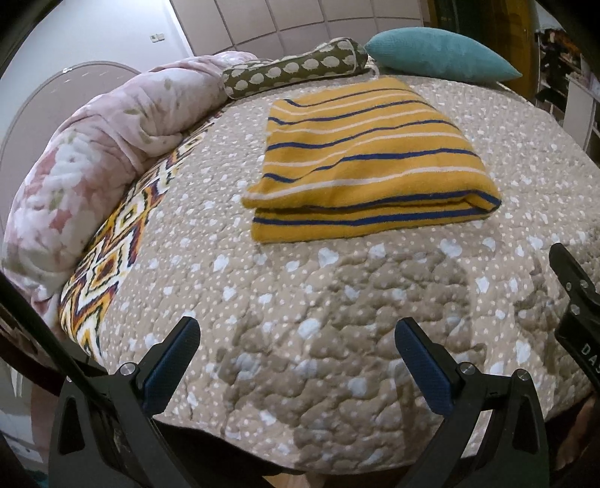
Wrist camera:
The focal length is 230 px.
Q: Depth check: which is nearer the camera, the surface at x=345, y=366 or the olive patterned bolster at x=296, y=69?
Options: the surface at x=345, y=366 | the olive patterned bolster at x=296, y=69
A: the surface at x=345, y=366
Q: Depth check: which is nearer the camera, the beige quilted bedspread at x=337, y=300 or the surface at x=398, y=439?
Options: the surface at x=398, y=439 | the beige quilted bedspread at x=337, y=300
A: the surface at x=398, y=439
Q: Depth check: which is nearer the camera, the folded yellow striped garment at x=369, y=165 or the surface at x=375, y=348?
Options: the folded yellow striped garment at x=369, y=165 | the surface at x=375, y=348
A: the surface at x=375, y=348
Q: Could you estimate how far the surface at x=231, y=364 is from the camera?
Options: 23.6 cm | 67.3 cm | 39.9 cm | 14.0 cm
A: 14.0 cm
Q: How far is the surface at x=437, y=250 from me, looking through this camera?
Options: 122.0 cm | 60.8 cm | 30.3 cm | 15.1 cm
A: 15.1 cm
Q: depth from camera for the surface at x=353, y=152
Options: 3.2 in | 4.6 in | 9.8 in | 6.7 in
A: 6.7 in
